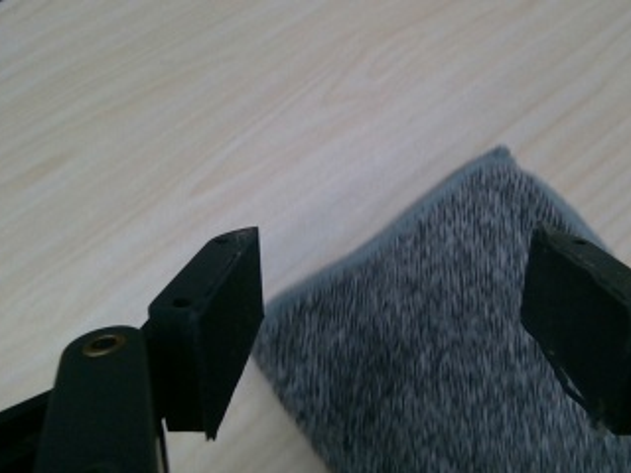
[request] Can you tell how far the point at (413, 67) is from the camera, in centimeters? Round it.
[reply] 20 cm.
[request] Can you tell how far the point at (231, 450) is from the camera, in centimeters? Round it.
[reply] 16 cm.
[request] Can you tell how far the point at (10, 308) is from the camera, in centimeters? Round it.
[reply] 19 cm.
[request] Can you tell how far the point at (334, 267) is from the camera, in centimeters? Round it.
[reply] 18 cm.
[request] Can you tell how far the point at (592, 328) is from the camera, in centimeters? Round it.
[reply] 7 cm.
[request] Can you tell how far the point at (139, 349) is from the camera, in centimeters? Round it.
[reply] 7 cm.
